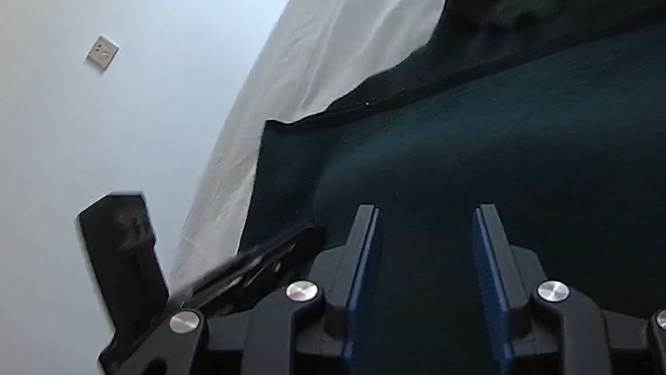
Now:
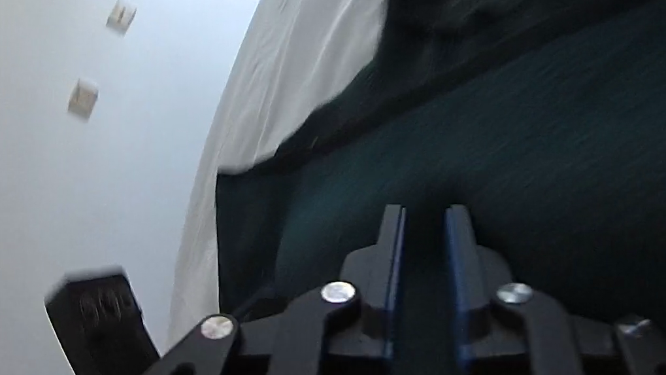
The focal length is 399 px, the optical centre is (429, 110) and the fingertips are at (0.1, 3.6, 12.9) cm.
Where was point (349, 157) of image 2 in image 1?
[398, 118]
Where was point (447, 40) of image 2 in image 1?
[495, 32]
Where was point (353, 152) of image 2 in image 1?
[403, 114]
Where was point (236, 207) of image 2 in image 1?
[280, 151]
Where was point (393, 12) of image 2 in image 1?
[450, 6]
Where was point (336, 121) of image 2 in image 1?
[389, 89]
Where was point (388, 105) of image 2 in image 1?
[443, 76]
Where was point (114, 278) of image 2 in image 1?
[139, 200]
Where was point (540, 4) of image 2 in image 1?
[569, 15]
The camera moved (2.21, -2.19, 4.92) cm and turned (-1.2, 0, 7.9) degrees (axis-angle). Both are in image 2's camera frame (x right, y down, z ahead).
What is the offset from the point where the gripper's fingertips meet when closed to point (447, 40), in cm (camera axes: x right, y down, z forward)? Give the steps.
Same point in image 1: (495, 32)
Lens distortion: small
With the camera's turn undone = (495, 32) rotated by (1.2, 0, -7.9) degrees = (483, 15)
Disparity in x = 483 - 447 = 36 px
Pixels from centre = 483 - 429 = 54 px
Depth = (focal length * move right - pixels from centre * move ahead) / disparity = (399 * 2.21 - 54 * 4.92) / 36 = (881.79 - 265.68) / 36 = 616.11 / 36 = 17.1 cm
Right of the camera = (x - centre x) * depth / focal length = (447 - 429) * 17.1 / 399 = 0.8 cm
Down from the camera = (y - centre y) * depth / focal length = (40 - 110) * 17.1 / 399 = -3.0 cm
From the fingertips = (right, down, depth) - fingertips = (0.8, -3.0, 17.1) - (0.1, 3.6, 12.9) = (0.7, -6.6, 4.2) cm
Would the fingertips close on that exact spot? no
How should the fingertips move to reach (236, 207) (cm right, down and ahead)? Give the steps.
Same point in image 1: (280, 151)
Lens distortion: too large to triangulate
Estimated depth ~ 24.5 cm
Right of the camera ~ -13.2 cm
Down from the camera ~ 6.6 cm
From the fingertips = (right, down, depth) - fingertips = (-13.2, 6.6, 24.5) - (0.1, 3.6, 12.9) = (-13.3, 3.0, 11.6) cm
Would the fingertips close on that exact spot? no
